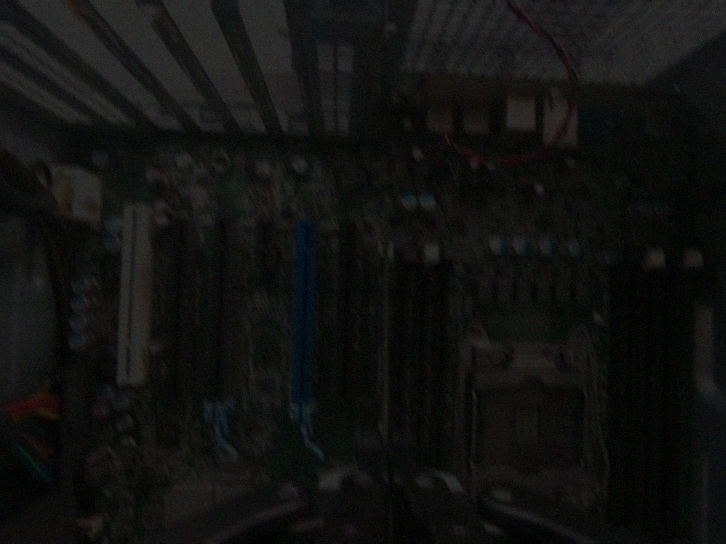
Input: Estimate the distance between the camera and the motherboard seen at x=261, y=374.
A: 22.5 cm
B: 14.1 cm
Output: A: 22.5 cm
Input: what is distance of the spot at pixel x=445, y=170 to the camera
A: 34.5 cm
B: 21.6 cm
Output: B: 21.6 cm
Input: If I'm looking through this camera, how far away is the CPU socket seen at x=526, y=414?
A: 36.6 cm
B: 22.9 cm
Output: B: 22.9 cm
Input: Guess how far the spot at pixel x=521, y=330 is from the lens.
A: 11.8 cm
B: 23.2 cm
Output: B: 23.2 cm
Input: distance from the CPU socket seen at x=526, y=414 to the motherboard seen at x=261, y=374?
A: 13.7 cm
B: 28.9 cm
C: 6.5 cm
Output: A: 13.7 cm
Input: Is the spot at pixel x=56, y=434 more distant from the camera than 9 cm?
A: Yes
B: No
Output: A: Yes
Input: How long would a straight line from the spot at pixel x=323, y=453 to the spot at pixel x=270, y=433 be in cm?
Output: 2.9 cm
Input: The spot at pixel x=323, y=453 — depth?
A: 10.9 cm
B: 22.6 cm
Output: B: 22.6 cm
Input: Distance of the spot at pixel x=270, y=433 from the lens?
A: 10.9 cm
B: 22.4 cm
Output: B: 22.4 cm
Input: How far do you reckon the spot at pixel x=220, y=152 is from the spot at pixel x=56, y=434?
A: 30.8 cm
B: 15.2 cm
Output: B: 15.2 cm
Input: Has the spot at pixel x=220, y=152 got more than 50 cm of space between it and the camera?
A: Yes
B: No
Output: B: No
